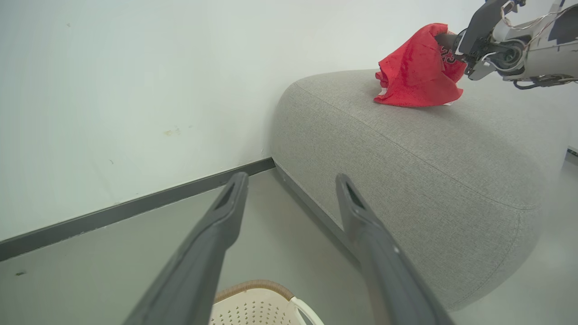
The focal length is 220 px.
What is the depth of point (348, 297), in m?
0.470
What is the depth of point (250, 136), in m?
0.639
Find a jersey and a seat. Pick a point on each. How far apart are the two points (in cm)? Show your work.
Jersey: at (416, 67), depth ~ 38.4 cm
Seat: at (406, 148), depth ~ 35.4 cm
Gap in the image plane ~ 15.3 cm
Depth gap = 38.4 - 35.4 = 3.0 cm
Total distance = sqrt(gap in the image plane**2 + depth gap**2) = sqrt(15.3**2 + 3.0**2) = 15.6 cm
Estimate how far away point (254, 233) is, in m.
0.558
